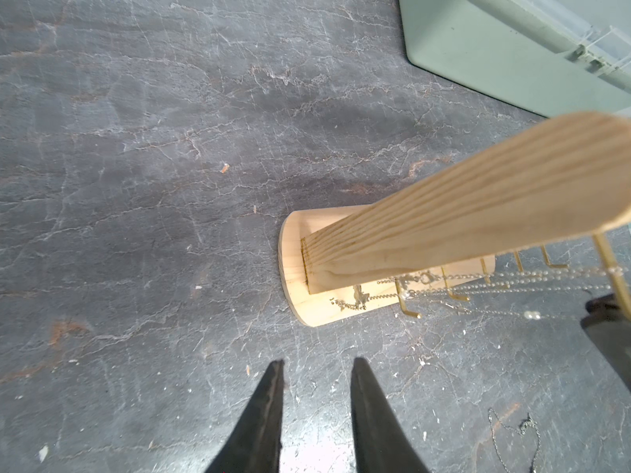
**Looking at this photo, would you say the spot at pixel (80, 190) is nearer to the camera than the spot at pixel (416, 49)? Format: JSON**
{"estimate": true}

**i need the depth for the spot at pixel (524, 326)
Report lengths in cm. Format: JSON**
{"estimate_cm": 31.6}

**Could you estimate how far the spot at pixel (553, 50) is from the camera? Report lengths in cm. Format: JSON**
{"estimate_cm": 29.7}

